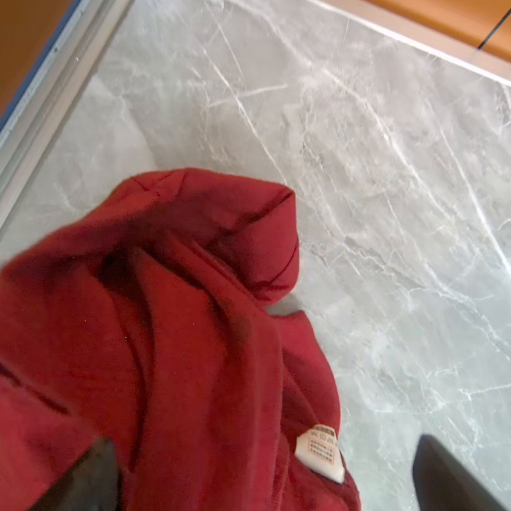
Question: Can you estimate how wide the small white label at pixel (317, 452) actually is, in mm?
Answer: About 23 mm across.

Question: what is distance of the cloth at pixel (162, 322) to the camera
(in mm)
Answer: The camera is 147 mm from the cloth at pixel (162, 322).

